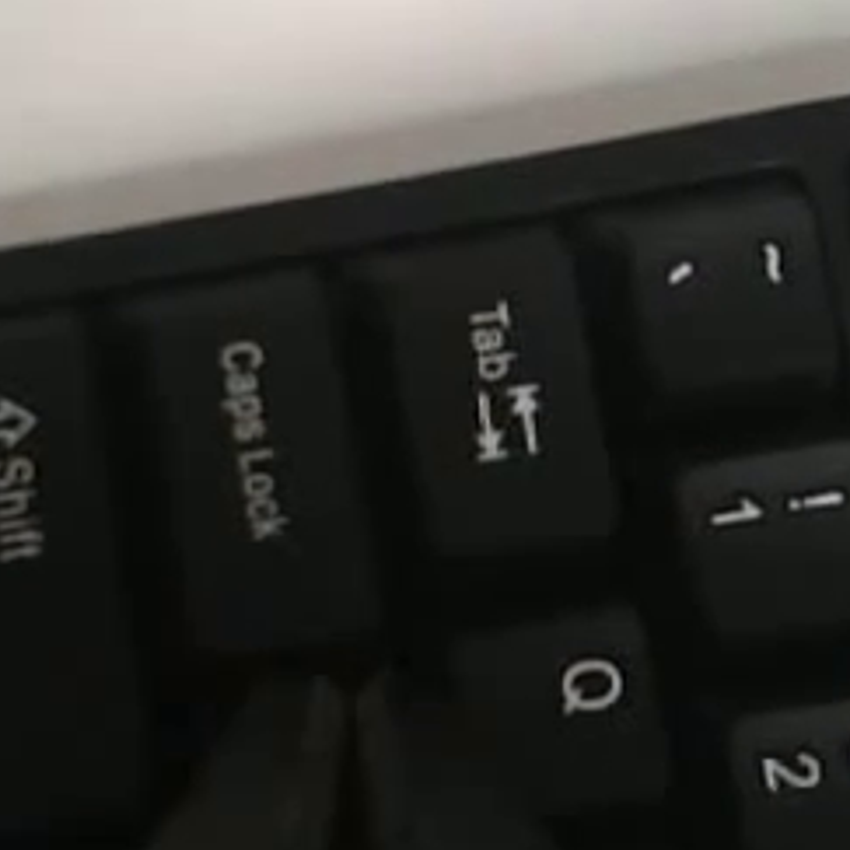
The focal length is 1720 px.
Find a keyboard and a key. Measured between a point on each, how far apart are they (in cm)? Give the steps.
Keyboard: pixel (799, 463), depth ≈ 13.0 cm
Key: pixel (480, 323), depth ≈ 13.2 cm
Gap in the image plane ≈ 2.6 cm
Depth gap = 13.2 - 13.0 = 0.2 cm
Total distance = √(gap in the image plane² + depth gap²) = √(2.6² + 0.2²) = 2.6 cm
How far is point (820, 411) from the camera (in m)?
0.131
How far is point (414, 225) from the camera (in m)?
0.136
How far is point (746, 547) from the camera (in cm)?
12.9
